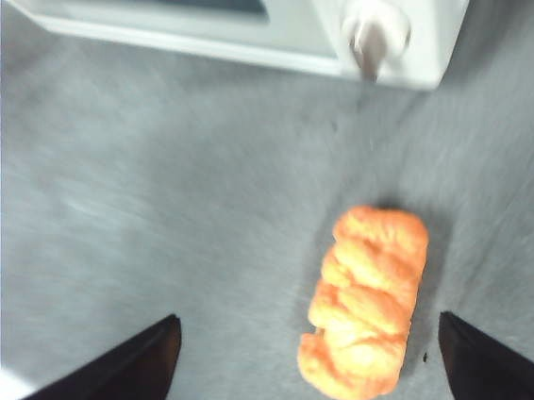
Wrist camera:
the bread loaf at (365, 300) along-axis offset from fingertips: 9 centimetres.
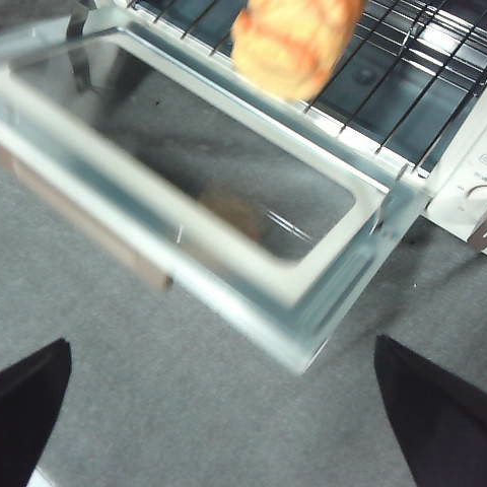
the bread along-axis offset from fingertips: 16 centimetres.
